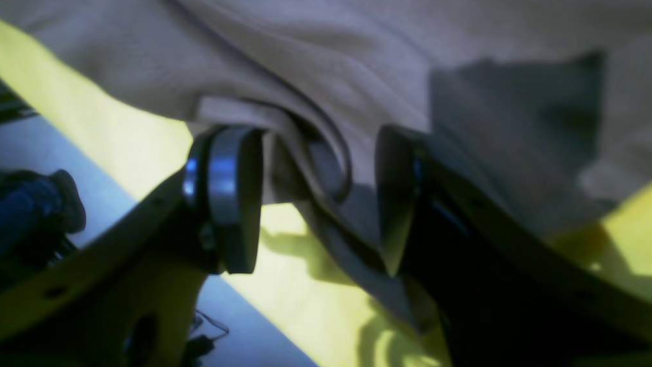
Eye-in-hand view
Along the viewing direction, how far away is the surface at (632, 111)? Use cm.
approx. 10.2 centimeters
So is the surface at (573, 181) further from the camera than 20 centimeters, would you say? (Y/N)
N
Please determine how far apart the surface at (573, 181) and the surface at (585, 66) are. Use cm.
approx. 3.3 centimeters
Range to the surface at (602, 48)? Use cm.
approx. 10.1 centimeters
For this image, determine the depth of the surface at (595, 36). Use cm.
approx. 10.2 centimeters
If I'm looking through this camera, how far away is the surface at (585, 66)? Use cm.
approx. 10.0 centimeters
